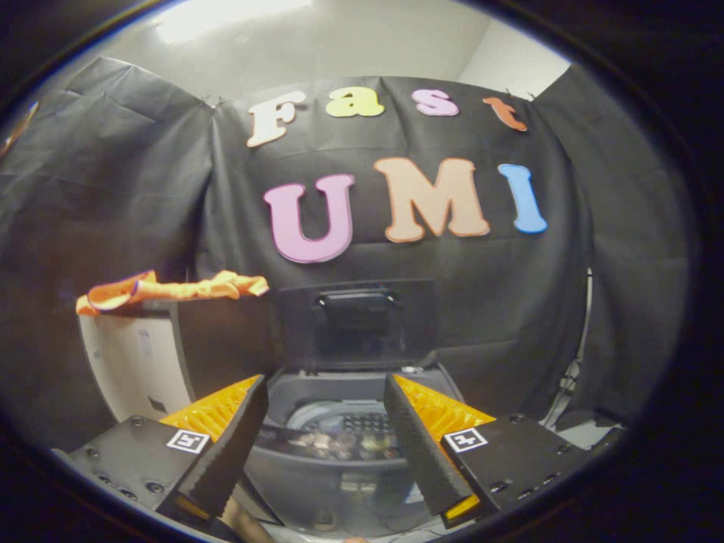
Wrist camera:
camera-nearest of the white cabinet seen at <135, 370> and the orange garment seen at <170, 289> ... white cabinet
lens-to-spot at pixel <237, 418> distance (centimeters) ... 7.9
depth at the top-loading washing machine seen at <335, 452> (centimeters) ... 23.7
depth to the spot at pixel <224, 333> (centimeters) ... 30.9
the spot at pixel <169, 280> depth (centimeters) ... 61.8
distance camera to the spot at pixel <193, 335> (centimeters) ... 23.4
